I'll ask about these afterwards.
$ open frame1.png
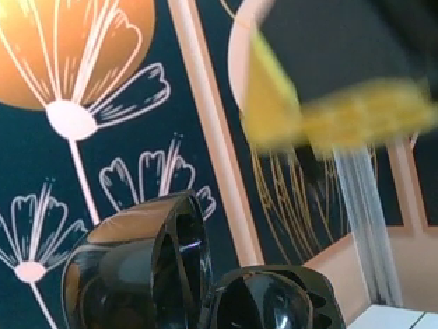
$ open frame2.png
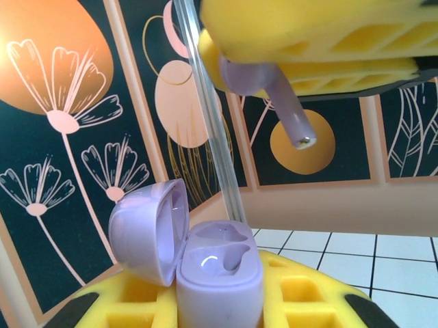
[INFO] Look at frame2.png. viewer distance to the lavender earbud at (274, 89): 7.0 cm.
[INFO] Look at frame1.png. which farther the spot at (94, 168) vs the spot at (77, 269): The spot at (94, 168).
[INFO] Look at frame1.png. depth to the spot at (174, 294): 7.3 cm.
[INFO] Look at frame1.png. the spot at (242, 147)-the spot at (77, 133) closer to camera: The spot at (77, 133).
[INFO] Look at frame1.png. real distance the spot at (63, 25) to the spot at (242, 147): 28.2 cm.
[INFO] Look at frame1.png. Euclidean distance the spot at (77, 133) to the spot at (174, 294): 55.3 cm.
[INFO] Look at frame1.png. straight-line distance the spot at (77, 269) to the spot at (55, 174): 53.4 cm.
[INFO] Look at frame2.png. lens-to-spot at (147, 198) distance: 6.8 cm.
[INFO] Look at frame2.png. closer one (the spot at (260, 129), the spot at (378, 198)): The spot at (378, 198).
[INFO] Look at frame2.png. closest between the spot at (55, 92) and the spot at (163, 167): The spot at (55, 92).
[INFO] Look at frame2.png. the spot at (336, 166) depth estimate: 70.6 cm.
